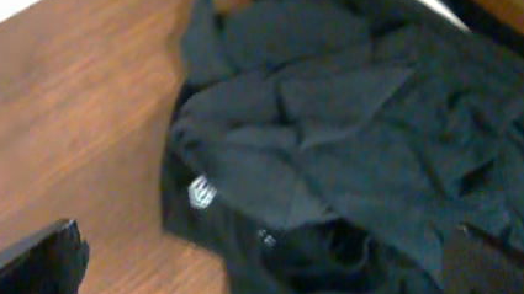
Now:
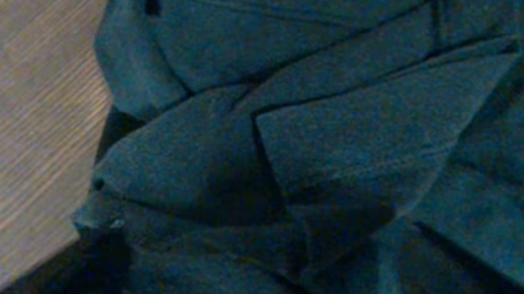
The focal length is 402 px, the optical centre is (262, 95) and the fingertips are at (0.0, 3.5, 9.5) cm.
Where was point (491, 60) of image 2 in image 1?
[401, 70]
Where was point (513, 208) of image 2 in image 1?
[404, 141]
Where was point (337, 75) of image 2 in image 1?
[321, 69]
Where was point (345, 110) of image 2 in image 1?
[325, 85]
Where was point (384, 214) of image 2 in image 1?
[339, 134]
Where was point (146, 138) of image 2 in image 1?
[216, 91]
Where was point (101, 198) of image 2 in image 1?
[190, 118]
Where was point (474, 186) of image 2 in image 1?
[385, 129]
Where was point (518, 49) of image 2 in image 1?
[416, 66]
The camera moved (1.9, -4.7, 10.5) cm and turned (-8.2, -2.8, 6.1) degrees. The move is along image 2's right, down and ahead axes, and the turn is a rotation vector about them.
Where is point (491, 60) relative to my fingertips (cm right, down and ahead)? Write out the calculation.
Same point in image 1: (401, 70)
Lens distortion: small
With the camera's turn undone = (401, 70) rotated by (8.2, 2.8, -6.1) degrees = (420, -6)
Disparity in x = 420 - 491 = -71 px
Pixels from centre = 420 - 262 = 158 px
Depth = (focal length · move right - pixels from centre · move ahead) / disparity = (402 · 1.9 - 158 · 10.5) / (-71) = (763.8 - 1659) / (-71) = -895.2 / (-71) = 12.6 cm
Right of the camera = (x - centre x) · depth / focal length = (491 - 262) · 12.6 / 402 = 7.2 cm
Down from the camera = (y - centre y) · depth / focal length = (60 - 95) · 12.6 / 402 = -1.1 cm
Offset = (right, down, depth) - fingertips = (7.2, -1.1, 12.6) - (0.0, 3.5, 9.5) = (7.2, -4.6, 3.1) cm
Between the fingers? no
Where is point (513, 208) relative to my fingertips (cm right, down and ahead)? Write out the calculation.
Same point in image 1: (404, 141)
Lens distortion: small
With the camera's turn undone = (404, 141) rotated by (8.2, 2.8, -6.1) degrees = (427, 67)
Disparity in y = 67 - 208 = -141 px
Pixels from centre = 67 - 95 = -28 px
Depth = (focal length · move down - pixels from centre · move ahead) / disparity = (402 · (-4.7) - (-28) · 10.5) / (-141) = (-1889.4 - (-294)) / (-141) = -1595.4 / (-141) = 11.3 cm
Right of the camera = (x - centre x) · depth / focal length = (513 - 262) · 11.3 / 402 = 7.1 cm
Down from the camera = (y - centre y) · depth / focal length = (208 - 95) · 11.3 / 402 = 3.2 cm
Offset = (right, down, depth) - fingertips = (7.1, 3.2, 11.3) - (0.0, 3.5, 9.5) = (7.1, -0.3, 1.8) cm
Between the fingers? no
